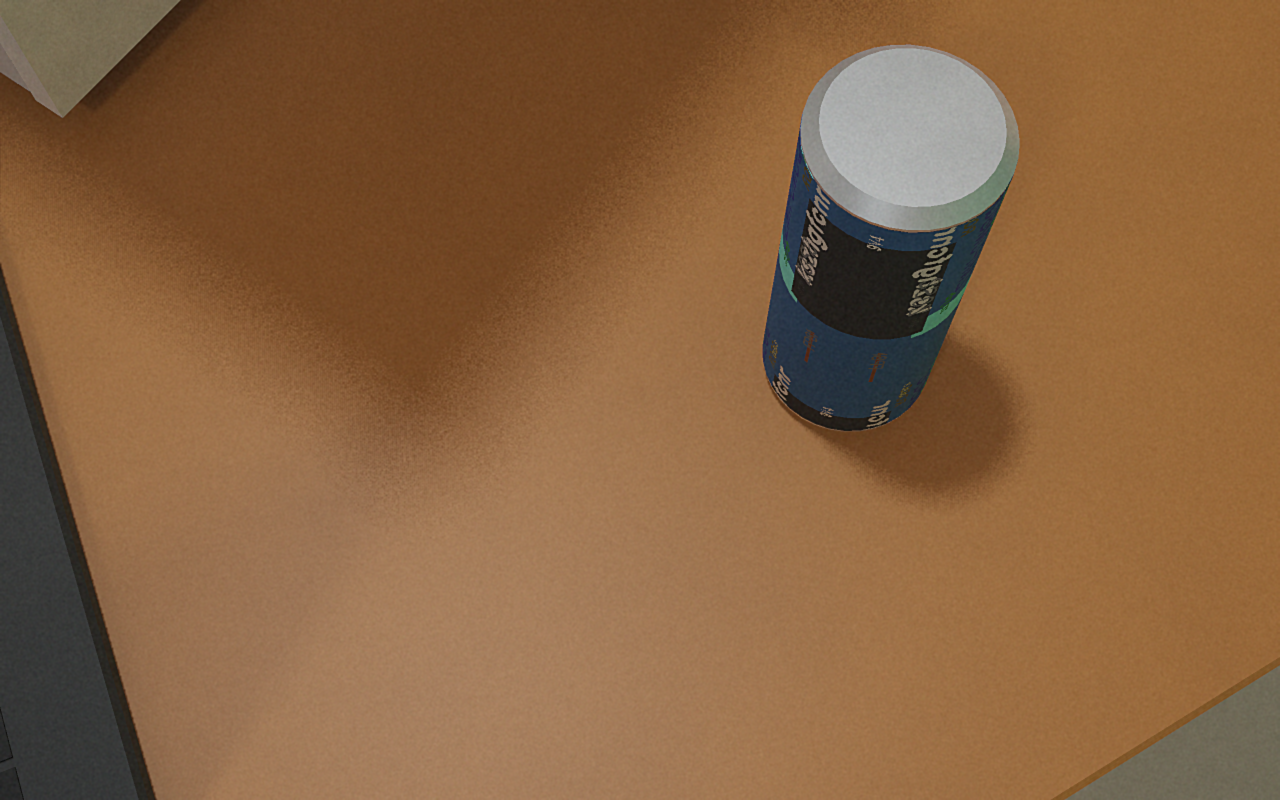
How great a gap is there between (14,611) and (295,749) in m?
0.091

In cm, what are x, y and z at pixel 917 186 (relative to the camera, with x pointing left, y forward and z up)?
(-6.5, 36.4, 5.0)

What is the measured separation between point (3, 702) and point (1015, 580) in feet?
0.972

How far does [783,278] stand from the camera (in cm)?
42.8

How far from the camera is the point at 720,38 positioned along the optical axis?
543mm

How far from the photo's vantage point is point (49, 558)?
1.494 feet

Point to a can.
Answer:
(883, 230)

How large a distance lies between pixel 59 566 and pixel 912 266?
262 mm

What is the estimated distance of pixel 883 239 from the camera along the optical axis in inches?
14.57

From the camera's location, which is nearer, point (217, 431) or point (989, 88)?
point (989, 88)

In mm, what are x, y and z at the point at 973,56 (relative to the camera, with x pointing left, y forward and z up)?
(-117, 541, 120)

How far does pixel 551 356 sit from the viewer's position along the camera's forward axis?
49.5 cm

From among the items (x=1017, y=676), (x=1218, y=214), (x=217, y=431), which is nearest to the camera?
(x=1017, y=676)

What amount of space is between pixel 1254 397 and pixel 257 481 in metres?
0.314

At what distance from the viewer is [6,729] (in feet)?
1.428

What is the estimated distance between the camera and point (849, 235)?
37.5 cm

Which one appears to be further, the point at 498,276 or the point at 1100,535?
the point at 498,276

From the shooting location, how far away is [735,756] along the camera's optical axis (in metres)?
0.445
